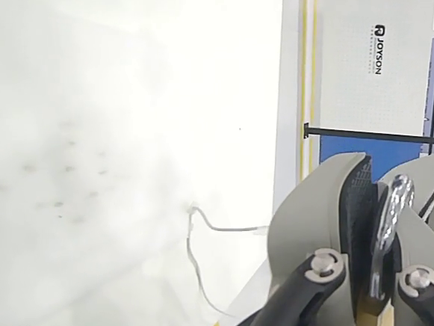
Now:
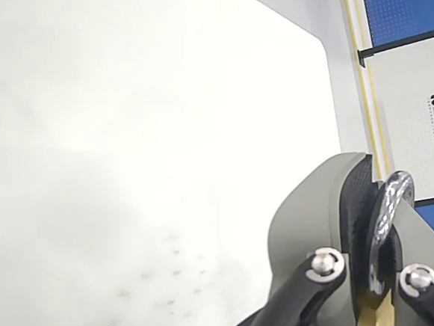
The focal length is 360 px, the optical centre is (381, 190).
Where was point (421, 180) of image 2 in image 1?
[346, 110]
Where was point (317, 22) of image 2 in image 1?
out of view
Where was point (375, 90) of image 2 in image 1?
out of view
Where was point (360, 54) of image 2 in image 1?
out of view
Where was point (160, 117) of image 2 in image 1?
out of view
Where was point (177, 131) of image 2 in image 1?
out of view
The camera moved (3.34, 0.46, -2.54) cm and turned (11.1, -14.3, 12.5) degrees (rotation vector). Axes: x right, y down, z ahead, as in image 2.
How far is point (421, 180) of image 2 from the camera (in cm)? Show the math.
In image 1: (346, 110)
Lens distortion: small
Corrected for the turn = (346, 110) rotated by (-11.1, 14.3, -12.5) degrees = (427, 180)
Shift in x = 427 - 421 = 6 px, too small to triangulate
Depth ≈ 312.3 cm
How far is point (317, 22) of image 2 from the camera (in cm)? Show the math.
In image 1: out of view, so can't triangulate
Depth ≈ 236.3 cm
